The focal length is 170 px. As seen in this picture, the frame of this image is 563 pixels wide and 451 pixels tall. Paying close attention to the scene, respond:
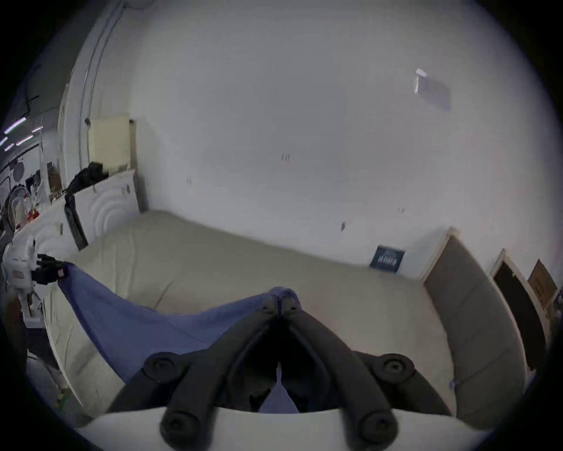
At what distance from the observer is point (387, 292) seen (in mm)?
640

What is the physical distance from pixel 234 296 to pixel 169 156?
102.4 cm

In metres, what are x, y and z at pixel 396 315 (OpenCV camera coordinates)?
(0.475, 0.368, 0.516)

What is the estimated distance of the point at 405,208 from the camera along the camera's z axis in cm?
67.3

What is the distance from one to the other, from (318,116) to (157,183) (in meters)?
1.242

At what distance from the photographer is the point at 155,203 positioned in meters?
1.159

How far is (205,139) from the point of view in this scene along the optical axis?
80.7 cm

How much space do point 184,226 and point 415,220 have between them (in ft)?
4.453

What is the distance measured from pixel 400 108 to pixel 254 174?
31.15 inches

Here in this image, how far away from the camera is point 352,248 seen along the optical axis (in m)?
0.841

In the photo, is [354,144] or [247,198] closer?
[354,144]

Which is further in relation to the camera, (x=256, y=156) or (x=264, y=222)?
(x=264, y=222)

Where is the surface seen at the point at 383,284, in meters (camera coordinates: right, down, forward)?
(0.507, 0.288, 0.694)

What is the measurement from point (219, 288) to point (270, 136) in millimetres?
708

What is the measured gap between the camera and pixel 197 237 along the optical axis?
88.5 cm

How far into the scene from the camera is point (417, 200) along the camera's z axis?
25.06 inches

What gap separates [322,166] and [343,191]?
0.493 feet

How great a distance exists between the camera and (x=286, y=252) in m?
0.881

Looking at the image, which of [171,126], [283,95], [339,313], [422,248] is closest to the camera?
[339,313]

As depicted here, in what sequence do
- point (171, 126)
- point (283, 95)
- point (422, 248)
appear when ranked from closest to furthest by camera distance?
point (283, 95)
point (422, 248)
point (171, 126)

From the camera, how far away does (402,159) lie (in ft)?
1.937

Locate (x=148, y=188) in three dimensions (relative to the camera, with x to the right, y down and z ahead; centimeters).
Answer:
(-115.8, -32.8, 112.1)

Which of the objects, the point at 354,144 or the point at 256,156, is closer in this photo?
the point at 354,144
